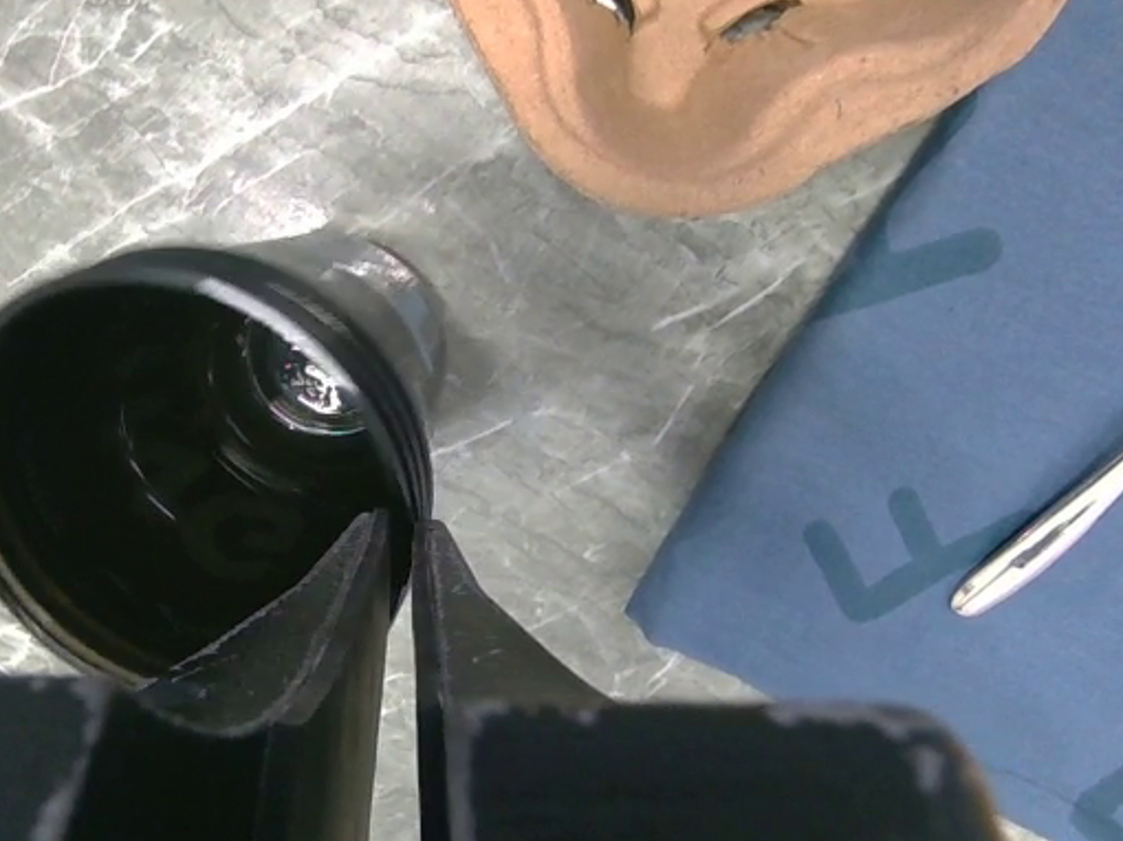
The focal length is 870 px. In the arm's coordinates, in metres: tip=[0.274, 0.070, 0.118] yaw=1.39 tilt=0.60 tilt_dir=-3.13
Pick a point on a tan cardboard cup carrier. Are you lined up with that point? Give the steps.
Tan cardboard cup carrier: pixel (690, 53)
Going straight down, the gripper lands at: (468, 387)
Gap right in the image ≈ 0.052 m
Gap up in the image ≈ 0.087 m
Image right, in the arm's axes = (cos(yaw), sin(yaw)) = (cos(1.39), sin(1.39)) = (0.180, 0.984)
Image up, in the arm's axes = (-sin(yaw), cos(yaw)) = (-0.984, 0.180)
Move = gap right × image right + gap up × image up = 0.052 × (0.180, 0.984) + 0.087 × (-0.984, 0.180) = (-0.076, 0.067) m
Goal = tip + move = (0.274, 0.070) + (-0.076, 0.067) = (0.198, 0.137) m
Length of the move = √((-0.076)² + 0.067²) = 0.101 m
Lined up (within 0.02 m)? 0.101 ≥ 0.02, so no
